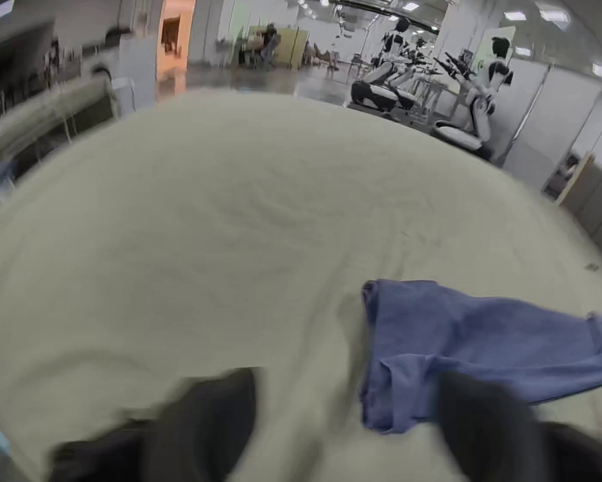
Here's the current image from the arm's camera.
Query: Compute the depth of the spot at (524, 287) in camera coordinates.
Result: 10.8 inches
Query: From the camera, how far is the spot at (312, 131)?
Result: 22.4 inches
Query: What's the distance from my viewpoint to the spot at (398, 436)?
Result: 5.2 inches
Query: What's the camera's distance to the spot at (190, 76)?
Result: 170.5 inches
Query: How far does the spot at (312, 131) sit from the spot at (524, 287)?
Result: 21.9 inches
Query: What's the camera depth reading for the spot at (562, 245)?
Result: 17.6 inches
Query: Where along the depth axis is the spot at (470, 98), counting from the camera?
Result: 74.1 inches
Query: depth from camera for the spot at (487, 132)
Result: 77.5 inches
